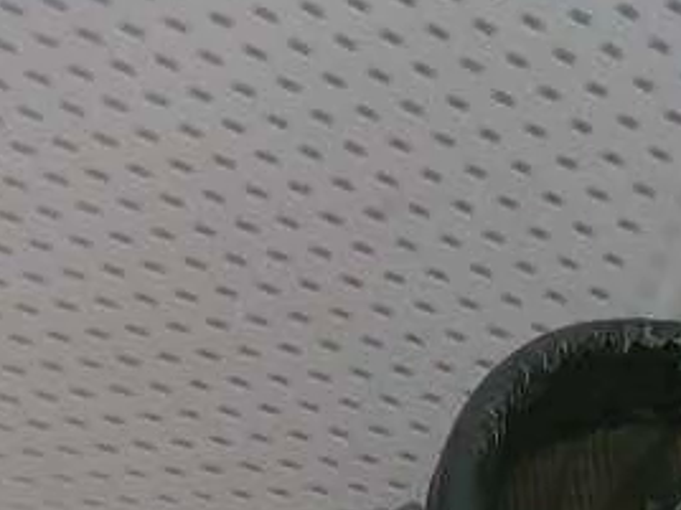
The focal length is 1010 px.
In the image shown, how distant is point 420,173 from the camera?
1.520 feet

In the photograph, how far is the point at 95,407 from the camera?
519mm

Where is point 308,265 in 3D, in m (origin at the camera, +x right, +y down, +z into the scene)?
(-0.015, 0.006, 0.484)

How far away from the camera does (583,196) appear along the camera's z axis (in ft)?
1.511

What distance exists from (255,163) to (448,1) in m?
0.115

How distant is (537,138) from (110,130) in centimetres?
19.9

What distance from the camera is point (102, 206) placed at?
49.2 centimetres

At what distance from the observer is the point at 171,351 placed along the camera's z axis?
0.508 m

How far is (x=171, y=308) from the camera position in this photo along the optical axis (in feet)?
1.643

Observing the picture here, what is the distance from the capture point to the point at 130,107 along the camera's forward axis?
1.559 ft

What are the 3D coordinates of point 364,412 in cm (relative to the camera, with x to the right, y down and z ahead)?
(1.3, 7.9, 49.4)

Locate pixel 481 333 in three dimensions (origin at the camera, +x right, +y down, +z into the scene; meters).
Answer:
(0.068, 0.038, 0.475)

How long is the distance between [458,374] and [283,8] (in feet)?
0.618

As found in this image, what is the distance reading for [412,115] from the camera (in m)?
0.458

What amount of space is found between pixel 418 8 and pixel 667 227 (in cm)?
15.1

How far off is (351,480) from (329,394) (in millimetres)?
46

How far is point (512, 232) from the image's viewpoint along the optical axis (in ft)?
1.528

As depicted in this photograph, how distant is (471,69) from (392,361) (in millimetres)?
144
